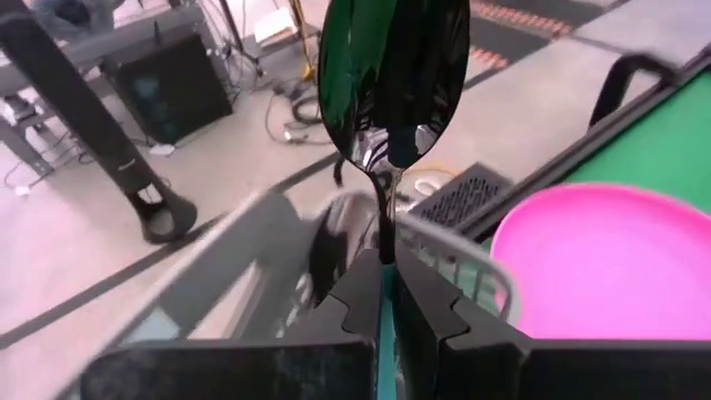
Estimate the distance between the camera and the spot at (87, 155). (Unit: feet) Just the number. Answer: 6.8
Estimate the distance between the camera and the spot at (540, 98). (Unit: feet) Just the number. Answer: 5.9
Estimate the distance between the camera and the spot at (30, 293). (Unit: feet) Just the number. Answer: 4.7
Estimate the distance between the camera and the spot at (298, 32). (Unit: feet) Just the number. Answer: 7.9
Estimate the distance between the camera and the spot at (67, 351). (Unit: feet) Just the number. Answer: 4.1
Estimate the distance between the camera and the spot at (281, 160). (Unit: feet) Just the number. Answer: 5.9
